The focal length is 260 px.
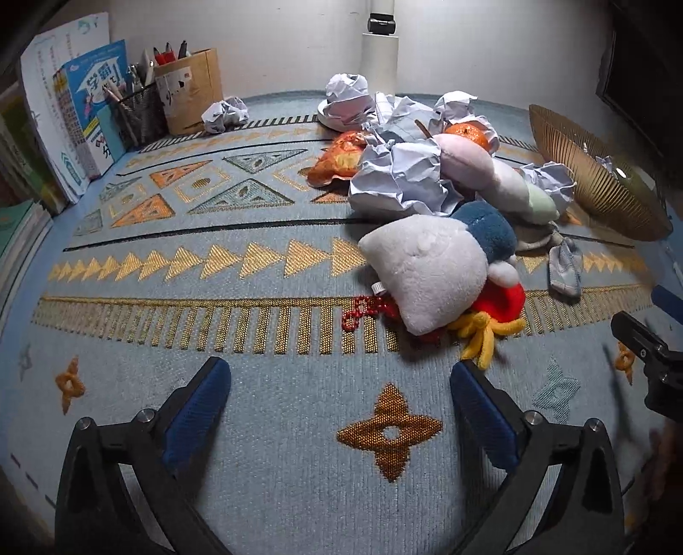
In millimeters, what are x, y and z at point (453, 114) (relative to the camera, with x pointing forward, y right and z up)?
(179, 102, 150)

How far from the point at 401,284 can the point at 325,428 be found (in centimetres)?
7.1

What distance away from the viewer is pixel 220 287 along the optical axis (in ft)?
0.456

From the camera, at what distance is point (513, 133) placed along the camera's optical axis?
30.7 cm

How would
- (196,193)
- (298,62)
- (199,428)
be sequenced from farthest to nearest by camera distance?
(298,62)
(196,193)
(199,428)

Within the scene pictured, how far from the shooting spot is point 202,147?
0.251 metres

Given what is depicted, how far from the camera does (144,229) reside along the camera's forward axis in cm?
17.1

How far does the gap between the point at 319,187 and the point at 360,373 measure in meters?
0.141

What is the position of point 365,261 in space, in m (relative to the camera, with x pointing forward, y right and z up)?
(0.150, 0.016, 0.014)

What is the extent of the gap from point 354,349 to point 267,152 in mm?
210

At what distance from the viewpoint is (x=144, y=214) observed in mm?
182

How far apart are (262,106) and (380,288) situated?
1.197 feet

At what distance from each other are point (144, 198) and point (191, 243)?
0.372 feet

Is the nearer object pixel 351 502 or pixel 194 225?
pixel 351 502

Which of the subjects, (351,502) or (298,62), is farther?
(298,62)

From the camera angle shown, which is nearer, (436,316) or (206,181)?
(436,316)

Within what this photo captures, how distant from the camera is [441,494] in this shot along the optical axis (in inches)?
3.13

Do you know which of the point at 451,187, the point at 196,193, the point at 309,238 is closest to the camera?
the point at 451,187

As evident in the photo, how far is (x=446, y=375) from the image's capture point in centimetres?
11.2

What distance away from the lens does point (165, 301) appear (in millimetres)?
133

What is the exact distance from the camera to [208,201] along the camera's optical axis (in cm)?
18.6

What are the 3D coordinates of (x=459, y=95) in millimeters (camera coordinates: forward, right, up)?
(171, 109, 170)

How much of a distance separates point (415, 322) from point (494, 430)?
5.6 centimetres
